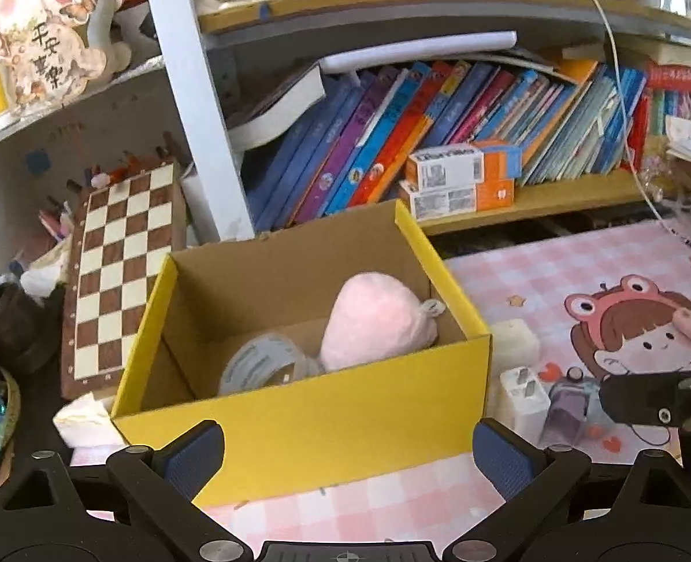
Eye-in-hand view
<question>Let me know whether point x=123, y=490 is farther from the camera than 10 cm. Answer yes or no.</question>
<answer>No</answer>
<question>Tell me how far it is between point x=101, y=484 and point x=106, y=29. Answer in a sentence.</question>
<answer>It's about 44.8 cm.</answer>
<question>Quick one: depth of point x=106, y=29? Answer in a sentence.</question>
<answer>It's roughly 33.9 cm from the lens.</answer>
<question>Work out how far point x=476, y=11 is from the camera's viewpoint. Answer in a sentence.</question>
<answer>Its depth is about 48.3 cm.</answer>
<question>i need the depth for point x=324, y=294
Tell me briefly.</question>
<answer>44.9 cm, roughly.</answer>
